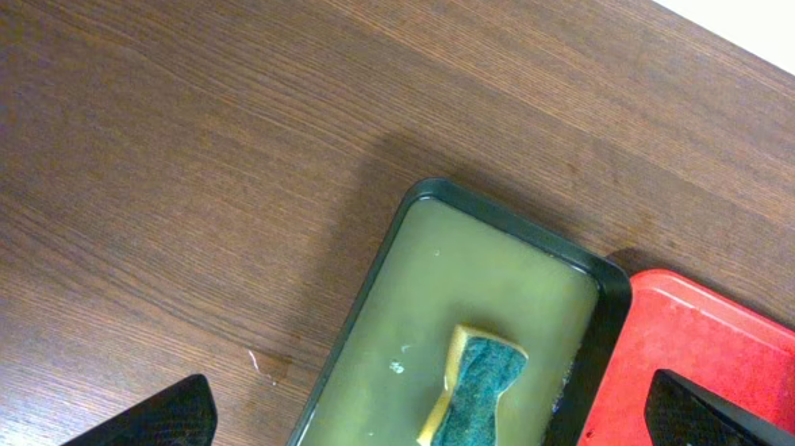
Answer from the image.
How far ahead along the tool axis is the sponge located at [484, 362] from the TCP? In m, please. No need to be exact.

0.18 m

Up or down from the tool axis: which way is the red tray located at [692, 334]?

down

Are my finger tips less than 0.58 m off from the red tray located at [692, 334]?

yep

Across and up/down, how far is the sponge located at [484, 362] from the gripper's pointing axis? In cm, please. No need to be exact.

4 cm right, 15 cm down

